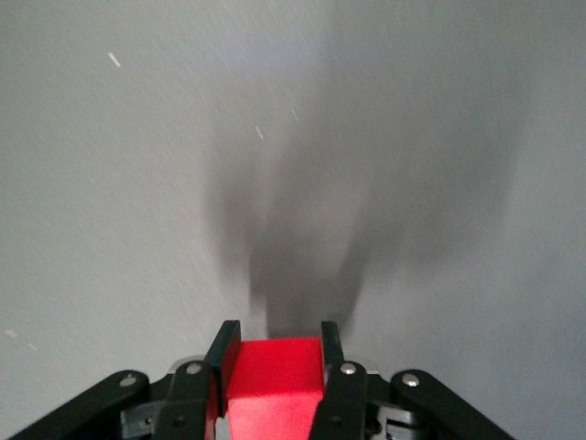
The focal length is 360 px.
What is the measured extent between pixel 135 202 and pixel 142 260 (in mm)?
29

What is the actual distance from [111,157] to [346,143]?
10.9 cm

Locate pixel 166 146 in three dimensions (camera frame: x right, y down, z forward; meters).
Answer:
(-0.059, -0.034, 0.162)

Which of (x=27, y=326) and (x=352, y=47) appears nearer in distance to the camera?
(x=352, y=47)

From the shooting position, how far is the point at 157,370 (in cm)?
18.4

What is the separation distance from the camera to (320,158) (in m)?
0.164

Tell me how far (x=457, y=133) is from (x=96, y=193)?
0.170 m

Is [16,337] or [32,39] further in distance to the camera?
[16,337]

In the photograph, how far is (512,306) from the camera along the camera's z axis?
17.9cm

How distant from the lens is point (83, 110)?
15.9cm

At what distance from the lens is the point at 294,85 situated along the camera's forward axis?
0.516ft

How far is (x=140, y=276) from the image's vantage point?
17.4cm

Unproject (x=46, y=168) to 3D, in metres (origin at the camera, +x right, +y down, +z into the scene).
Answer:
(-0.116, -0.025, 0.163)

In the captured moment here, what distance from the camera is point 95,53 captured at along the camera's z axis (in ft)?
0.505

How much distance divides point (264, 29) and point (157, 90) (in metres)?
0.054

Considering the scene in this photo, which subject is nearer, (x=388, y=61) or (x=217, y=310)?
(x=388, y=61)

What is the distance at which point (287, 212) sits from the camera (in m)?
0.168

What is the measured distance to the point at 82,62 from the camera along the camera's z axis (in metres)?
0.155

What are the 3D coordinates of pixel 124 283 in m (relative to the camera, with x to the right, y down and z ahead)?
(-0.085, 0.031, 0.175)

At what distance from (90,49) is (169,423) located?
15.4 centimetres

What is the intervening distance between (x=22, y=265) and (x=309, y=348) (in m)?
0.146
